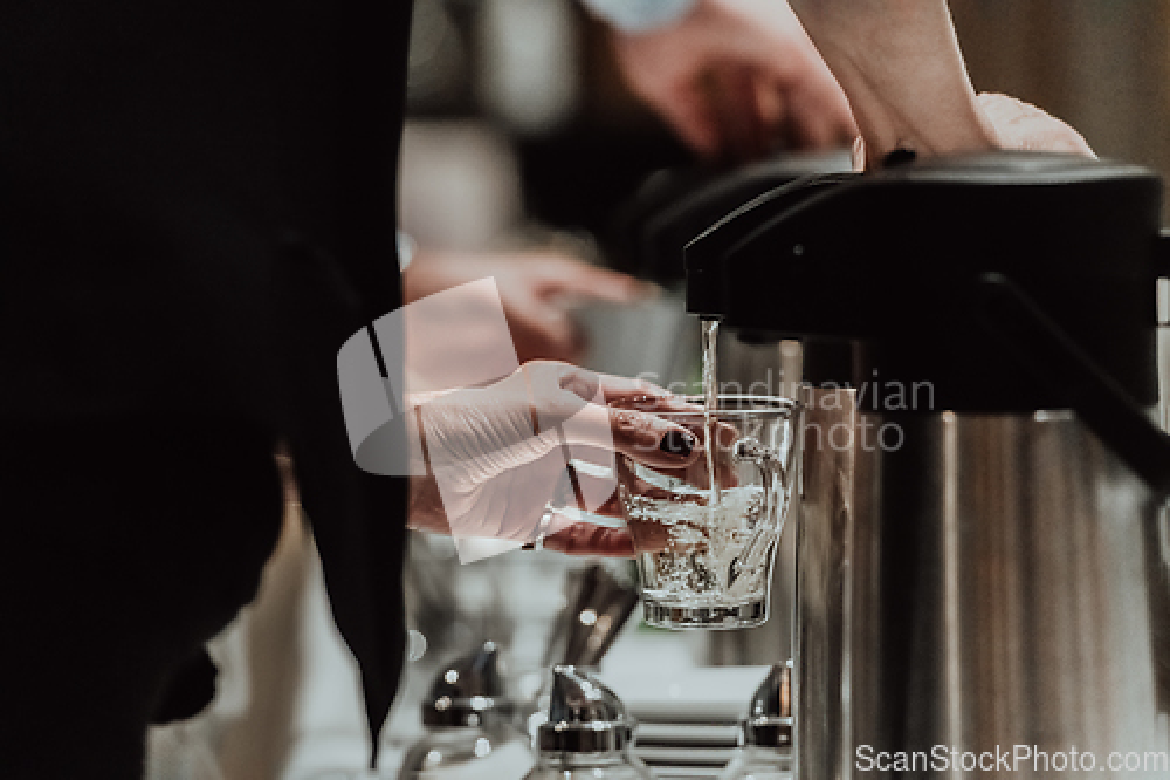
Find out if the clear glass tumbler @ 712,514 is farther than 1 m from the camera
no
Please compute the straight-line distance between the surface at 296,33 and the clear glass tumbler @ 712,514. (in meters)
approx. 0.266 m
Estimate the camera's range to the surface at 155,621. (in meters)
approx. 0.910 m
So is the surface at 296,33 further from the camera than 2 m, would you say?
no
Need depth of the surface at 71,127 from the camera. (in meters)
approx. 0.857 m
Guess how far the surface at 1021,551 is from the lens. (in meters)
approx. 0.769 m
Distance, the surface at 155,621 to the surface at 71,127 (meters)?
approx. 0.221 m
